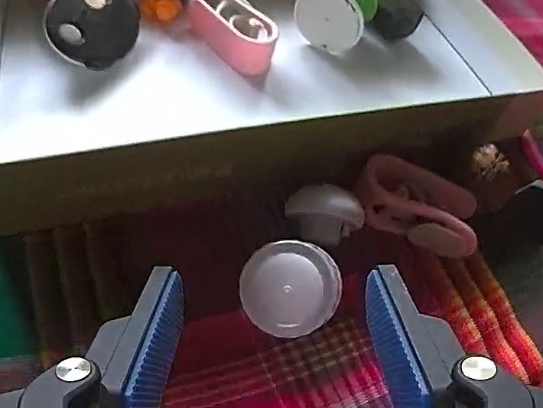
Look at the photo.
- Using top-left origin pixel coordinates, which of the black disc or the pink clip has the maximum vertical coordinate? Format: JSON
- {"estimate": "the pink clip"}
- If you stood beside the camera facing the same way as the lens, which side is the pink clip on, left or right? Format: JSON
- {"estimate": "right"}
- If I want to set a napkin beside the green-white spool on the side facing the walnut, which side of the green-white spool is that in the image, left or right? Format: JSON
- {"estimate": "right"}
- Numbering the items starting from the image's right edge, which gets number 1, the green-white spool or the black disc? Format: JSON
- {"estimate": "the green-white spool"}
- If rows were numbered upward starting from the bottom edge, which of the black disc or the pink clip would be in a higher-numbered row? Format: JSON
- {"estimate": "the black disc"}
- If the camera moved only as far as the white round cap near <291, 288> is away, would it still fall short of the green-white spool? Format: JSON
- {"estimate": "yes"}
